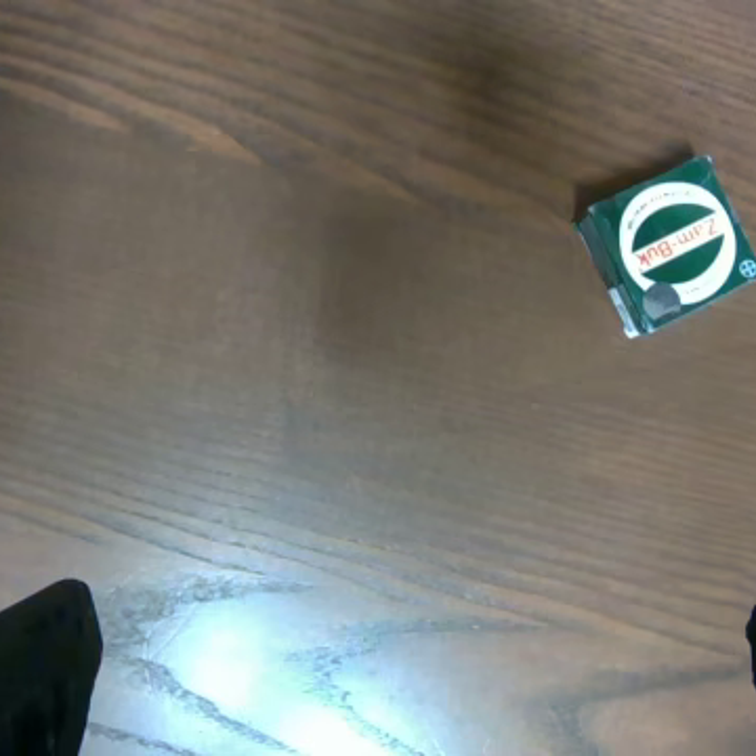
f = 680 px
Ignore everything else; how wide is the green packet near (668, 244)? Maybe 6.5 cm.
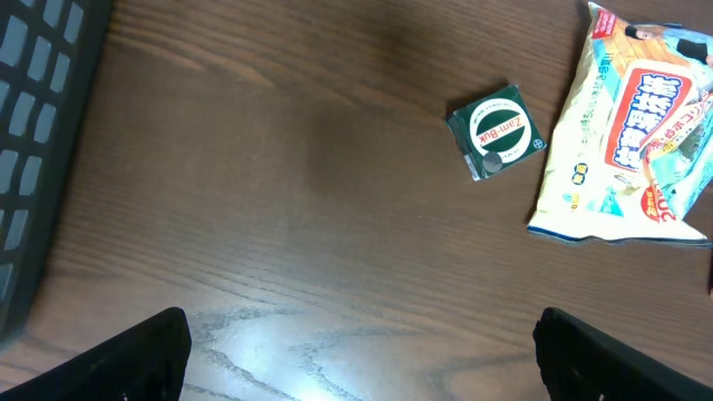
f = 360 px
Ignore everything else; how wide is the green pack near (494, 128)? Maybe 6.4 cm.
